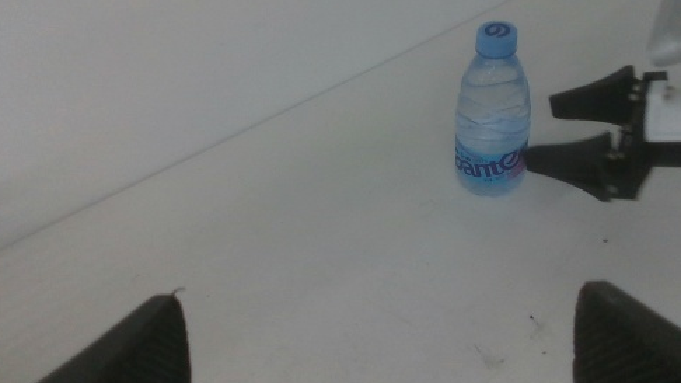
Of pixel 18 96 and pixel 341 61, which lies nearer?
pixel 18 96

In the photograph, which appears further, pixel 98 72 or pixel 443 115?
pixel 443 115

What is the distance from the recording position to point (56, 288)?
0.590 meters

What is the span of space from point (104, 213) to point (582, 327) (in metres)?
0.602

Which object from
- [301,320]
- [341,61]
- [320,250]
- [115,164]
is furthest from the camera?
[341,61]

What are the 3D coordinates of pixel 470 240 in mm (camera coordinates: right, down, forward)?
(114, 43, 552)

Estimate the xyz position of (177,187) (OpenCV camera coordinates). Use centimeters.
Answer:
(-16.6, -0.4, 65.6)

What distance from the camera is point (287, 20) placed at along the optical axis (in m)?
0.658

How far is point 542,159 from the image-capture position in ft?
1.705

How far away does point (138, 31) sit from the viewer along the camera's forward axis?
58.1 cm

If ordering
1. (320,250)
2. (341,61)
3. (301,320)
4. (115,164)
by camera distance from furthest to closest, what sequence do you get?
1. (341,61)
2. (115,164)
3. (320,250)
4. (301,320)

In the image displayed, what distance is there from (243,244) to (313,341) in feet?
0.416

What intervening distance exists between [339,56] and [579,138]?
27.9cm

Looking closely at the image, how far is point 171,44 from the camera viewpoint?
0.605 metres

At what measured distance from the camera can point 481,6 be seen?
79.9 cm

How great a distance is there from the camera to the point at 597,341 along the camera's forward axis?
0.351 feet

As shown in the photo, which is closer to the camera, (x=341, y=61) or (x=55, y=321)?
(x=55, y=321)

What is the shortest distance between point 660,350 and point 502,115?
1.451 ft

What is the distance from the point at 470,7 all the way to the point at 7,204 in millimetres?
562

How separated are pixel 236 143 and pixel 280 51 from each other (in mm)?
110

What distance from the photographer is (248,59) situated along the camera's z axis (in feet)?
2.171

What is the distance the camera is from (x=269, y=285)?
555 mm

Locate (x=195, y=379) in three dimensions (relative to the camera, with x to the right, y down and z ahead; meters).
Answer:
(-0.112, 0.146, 0.505)
